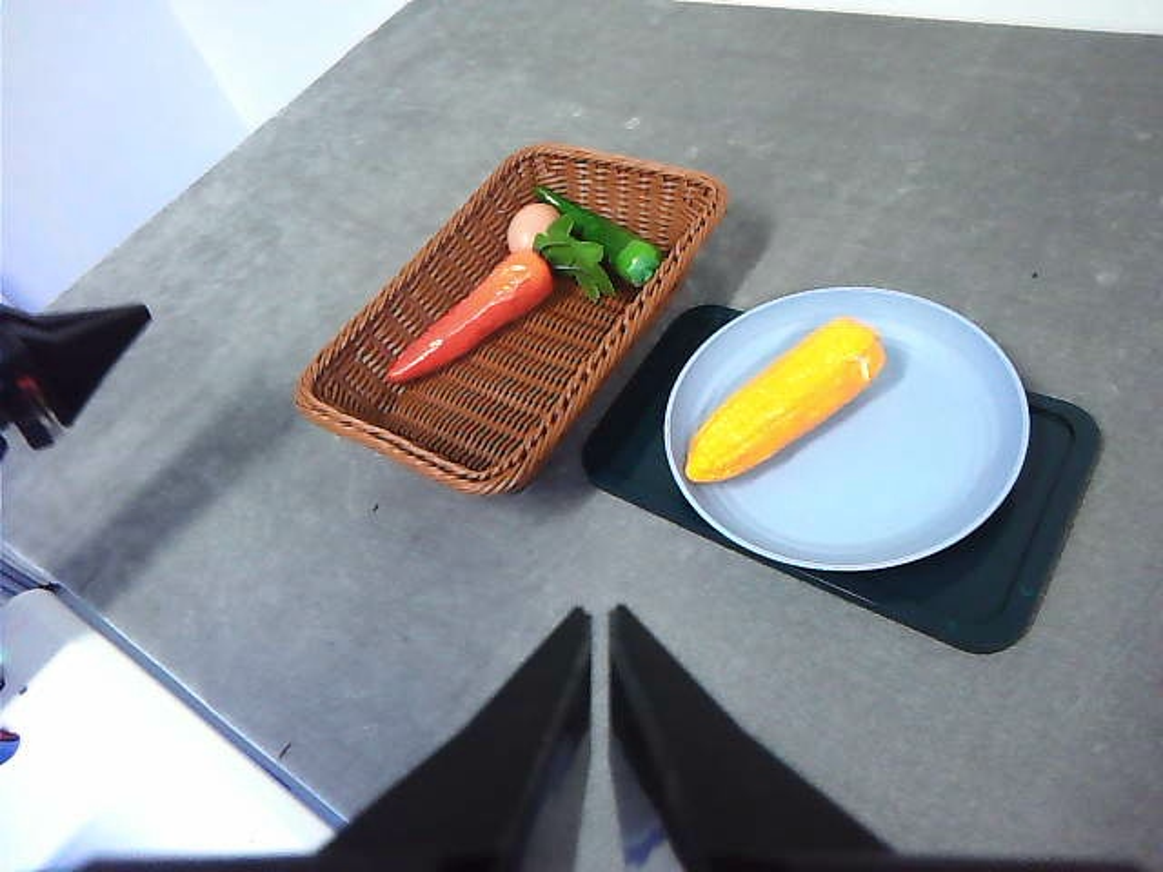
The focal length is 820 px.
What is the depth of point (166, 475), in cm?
61.2
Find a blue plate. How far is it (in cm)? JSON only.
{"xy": [907, 473], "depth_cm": 45.8}
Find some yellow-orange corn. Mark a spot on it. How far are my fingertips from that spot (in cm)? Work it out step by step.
Where the fingertips would meet: at (602, 630), depth ≈ 12.3 cm
Yellow-orange corn: at (785, 398), depth ≈ 46.1 cm
Forward = object depth - fingertip depth = 46.1 - 12.3 = 33.8 cm
Right of the fingertips ≈ 10.6 cm
Down from the fingertips ≈ -4.9 cm
Straight-line distance = sqrt(forward^2 + right^2 + down^2) = sqrt(33.8^2 + 10.6^2 + (-4.9)^2) = 35.8 cm
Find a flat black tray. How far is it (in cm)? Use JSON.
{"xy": [1020, 598], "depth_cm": 40.5}
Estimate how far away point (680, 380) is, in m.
0.51
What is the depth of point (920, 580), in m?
0.42
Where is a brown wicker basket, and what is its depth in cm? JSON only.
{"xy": [462, 409], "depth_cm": 56.3}
